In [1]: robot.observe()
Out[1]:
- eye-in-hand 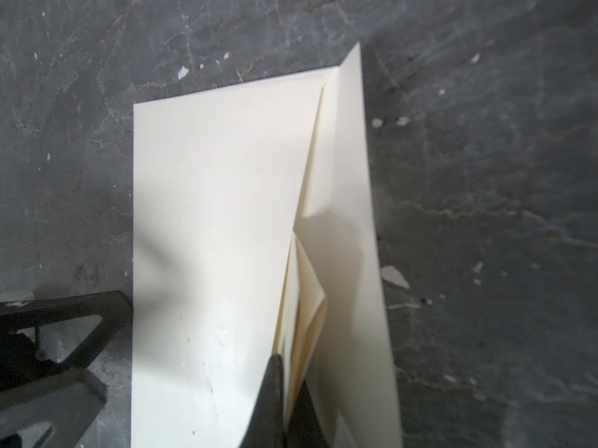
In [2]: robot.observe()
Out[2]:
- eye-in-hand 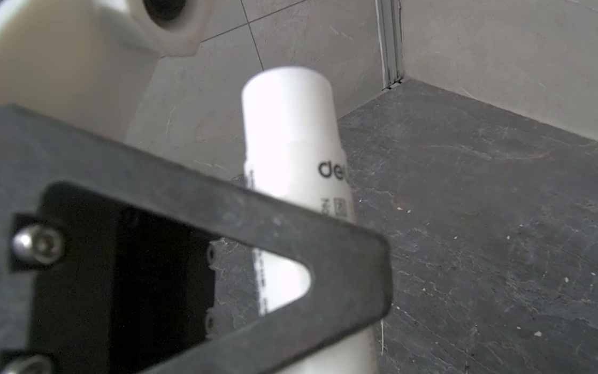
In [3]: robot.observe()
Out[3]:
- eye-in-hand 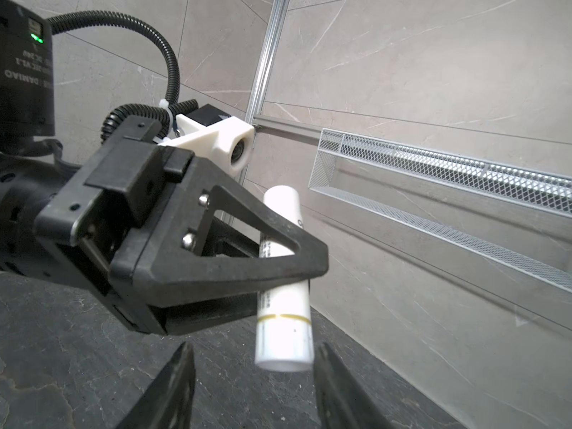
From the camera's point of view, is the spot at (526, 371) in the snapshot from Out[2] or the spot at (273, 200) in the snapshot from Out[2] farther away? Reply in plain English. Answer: My answer is the spot at (526, 371) in the snapshot from Out[2].
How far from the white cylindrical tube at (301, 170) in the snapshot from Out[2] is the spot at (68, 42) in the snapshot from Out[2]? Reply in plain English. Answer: Close to 7.5 cm.
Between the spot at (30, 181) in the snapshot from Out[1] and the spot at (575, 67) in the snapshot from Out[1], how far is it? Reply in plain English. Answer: The distance is about 29.9 cm.
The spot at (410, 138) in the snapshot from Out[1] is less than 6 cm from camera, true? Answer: No.
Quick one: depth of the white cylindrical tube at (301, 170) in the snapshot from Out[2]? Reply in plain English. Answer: 8.2 cm from the camera.
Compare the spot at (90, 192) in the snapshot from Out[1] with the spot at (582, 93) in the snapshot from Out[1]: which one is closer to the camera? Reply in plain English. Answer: Pretty sure it's the spot at (582, 93) in the snapshot from Out[1].
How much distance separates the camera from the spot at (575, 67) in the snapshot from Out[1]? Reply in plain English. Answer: It's roughly 6.5 cm from the lens.
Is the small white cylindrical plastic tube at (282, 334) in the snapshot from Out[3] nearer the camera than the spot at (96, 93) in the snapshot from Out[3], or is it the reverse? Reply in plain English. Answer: That would be the small white cylindrical plastic tube at (282, 334) in the snapshot from Out[3].
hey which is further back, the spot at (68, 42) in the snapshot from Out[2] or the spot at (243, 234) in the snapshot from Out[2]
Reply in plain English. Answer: My answer is the spot at (68, 42) in the snapshot from Out[2].
